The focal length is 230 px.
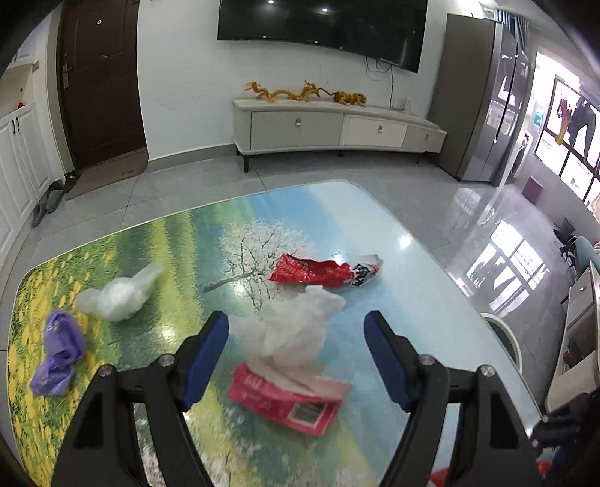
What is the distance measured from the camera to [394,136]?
148.0 centimetres

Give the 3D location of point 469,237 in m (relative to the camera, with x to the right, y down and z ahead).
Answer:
(1.046, -0.092, 1.105)

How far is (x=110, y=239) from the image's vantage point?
0.736 ft

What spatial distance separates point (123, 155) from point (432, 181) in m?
2.659

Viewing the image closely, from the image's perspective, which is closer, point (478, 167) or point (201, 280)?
point (201, 280)

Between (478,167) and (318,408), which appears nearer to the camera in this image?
(318,408)

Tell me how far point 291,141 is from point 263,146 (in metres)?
0.174

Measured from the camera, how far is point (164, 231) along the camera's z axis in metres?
0.242

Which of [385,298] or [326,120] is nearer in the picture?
[385,298]

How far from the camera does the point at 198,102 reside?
43.39 inches

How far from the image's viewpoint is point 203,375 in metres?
0.075

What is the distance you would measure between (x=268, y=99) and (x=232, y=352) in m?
1.359

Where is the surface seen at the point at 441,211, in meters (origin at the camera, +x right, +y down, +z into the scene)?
(0.929, -0.264, 1.256)

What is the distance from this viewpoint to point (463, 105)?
132.3 cm

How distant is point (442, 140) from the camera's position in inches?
65.40

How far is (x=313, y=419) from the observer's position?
11.7cm

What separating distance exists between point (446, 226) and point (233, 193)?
120.5 centimetres

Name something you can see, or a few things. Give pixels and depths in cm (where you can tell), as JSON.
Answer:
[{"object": "TV cabinet", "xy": [338, 127], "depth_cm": 129.0}, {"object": "white plastic bag", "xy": [116, 300], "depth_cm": 14.5}, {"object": "pink packet", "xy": [285, 397], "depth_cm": 12.1}, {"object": "purple bag", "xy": [60, 356]}, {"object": "red-and-white wrapper", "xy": [323, 272], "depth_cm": 19.3}]
